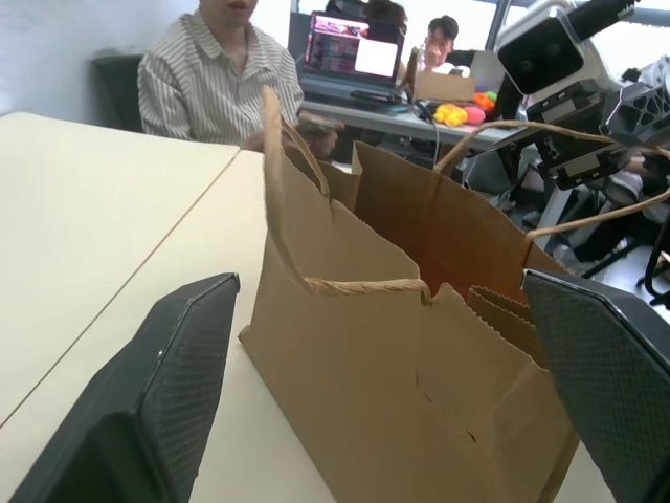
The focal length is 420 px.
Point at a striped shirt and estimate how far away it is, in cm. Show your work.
Position in the image: (196, 96)
Edge pixels: (139, 68), (300, 88)
Span in the image = √((300 − 139)² + (88 − 68)²) = 162 px
True span ≈ 39.6 cm
Distance from the camera = focal length × true span / span in the image = 420 × 39.6 / 162 = 102.7 cm
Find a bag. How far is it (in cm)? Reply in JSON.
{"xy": [412, 402], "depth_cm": 16.7}
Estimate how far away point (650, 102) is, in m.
0.221
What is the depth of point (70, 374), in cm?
29.8
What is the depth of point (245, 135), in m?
1.009
